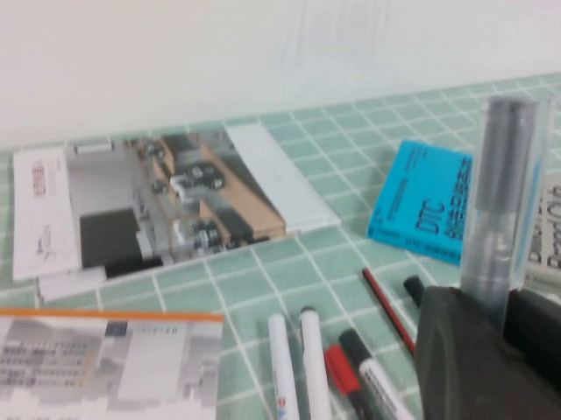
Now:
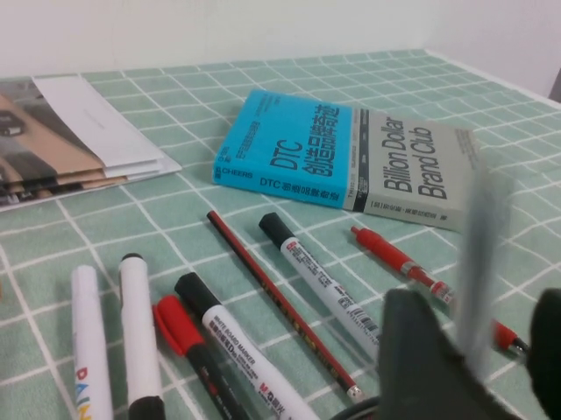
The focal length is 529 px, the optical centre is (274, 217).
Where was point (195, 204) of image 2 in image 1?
[352, 258]
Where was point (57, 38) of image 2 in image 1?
[244, 92]
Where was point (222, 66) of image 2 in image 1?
[375, 103]
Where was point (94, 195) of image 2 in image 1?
[276, 245]
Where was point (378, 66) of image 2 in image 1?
[528, 95]
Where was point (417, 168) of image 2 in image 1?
[550, 236]
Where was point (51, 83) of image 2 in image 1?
[239, 131]
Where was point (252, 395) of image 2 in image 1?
out of view
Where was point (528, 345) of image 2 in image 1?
on the gripper
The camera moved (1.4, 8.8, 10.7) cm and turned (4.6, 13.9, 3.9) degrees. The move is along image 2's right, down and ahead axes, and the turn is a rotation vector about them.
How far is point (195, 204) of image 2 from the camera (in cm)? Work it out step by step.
In image 1: (352, 258)
Lens distortion: small
Without the rotation = (352, 258) rotated by (-4.6, -13.9, -3.9) degrees = (227, 300)
Disparity in y = 300 - 204 = 96 px
Pixels from centre = 300 - 217 = 83 px
Depth = (focal length * move down - pixels from centre * move ahead) / disparity = (529 * 8.8 - 83 * 10.7) / 96 = (4655.2 - 888.1) / 96 = 3767.1 / 96 = 39.2 cm
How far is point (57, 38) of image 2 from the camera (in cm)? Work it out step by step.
In image 1: (244, 92)
Lens distortion: small
Without the rotation = (244, 92) rotated by (-4.6, -13.9, -3.9) degrees = (105, 138)
Disparity in y = 138 - 38 = 100 px
Pixels from centre = 138 - 217 = -79 px
Depth = (focal length * move down - pixels from centre * move ahead) / disparity = (529 * 8.8 - (-79) * 10.7) / 100 = (4655.2 - (-845.3)) / 100 = 5500.5 / 100 = 55.0 cm
